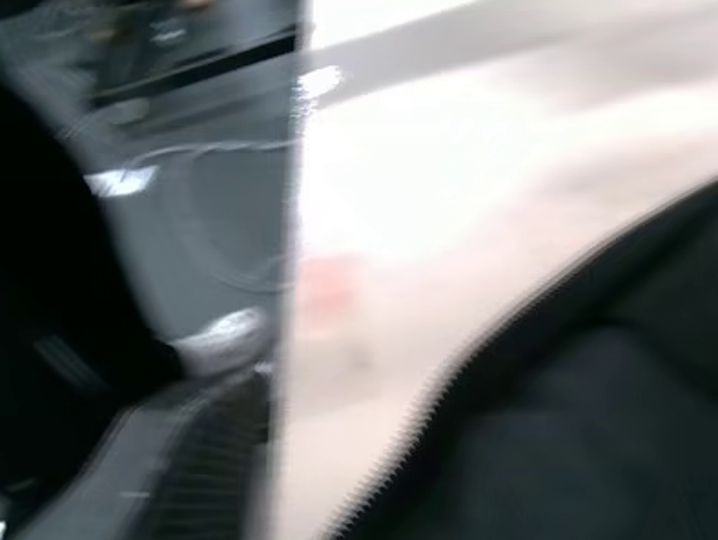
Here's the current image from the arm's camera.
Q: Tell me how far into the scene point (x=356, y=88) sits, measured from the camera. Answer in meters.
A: 0.395 meters
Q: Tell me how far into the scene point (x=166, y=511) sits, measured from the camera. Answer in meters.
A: 0.069 meters
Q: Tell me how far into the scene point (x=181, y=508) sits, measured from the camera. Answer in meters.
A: 0.072 meters
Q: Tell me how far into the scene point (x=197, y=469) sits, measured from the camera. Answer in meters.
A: 0.077 meters
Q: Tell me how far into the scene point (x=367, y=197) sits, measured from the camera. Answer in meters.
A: 0.332 meters
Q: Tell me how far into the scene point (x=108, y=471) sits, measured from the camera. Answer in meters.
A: 0.071 meters
